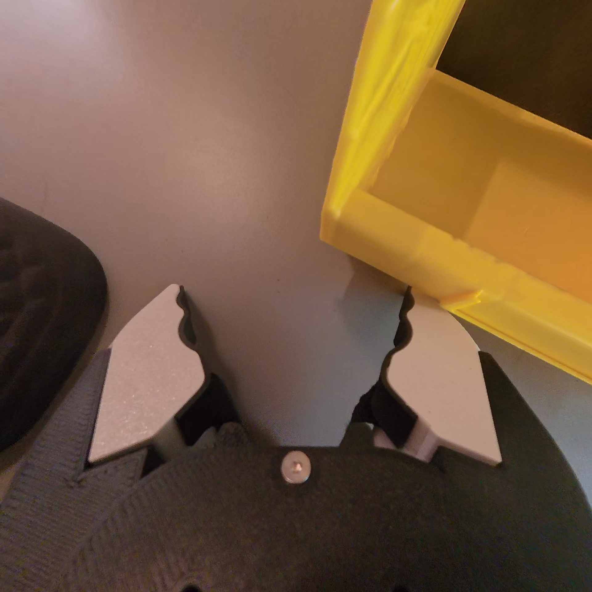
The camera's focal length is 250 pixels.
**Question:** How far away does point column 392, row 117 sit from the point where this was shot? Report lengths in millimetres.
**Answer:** 112 mm

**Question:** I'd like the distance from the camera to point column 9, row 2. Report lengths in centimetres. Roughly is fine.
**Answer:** 18 cm

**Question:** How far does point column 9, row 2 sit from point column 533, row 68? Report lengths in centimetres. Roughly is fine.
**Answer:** 35 cm

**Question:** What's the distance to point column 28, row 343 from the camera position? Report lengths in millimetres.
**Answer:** 114 mm

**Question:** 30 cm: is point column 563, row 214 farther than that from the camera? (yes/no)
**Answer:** No

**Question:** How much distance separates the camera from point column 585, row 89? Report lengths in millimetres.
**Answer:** 135 mm

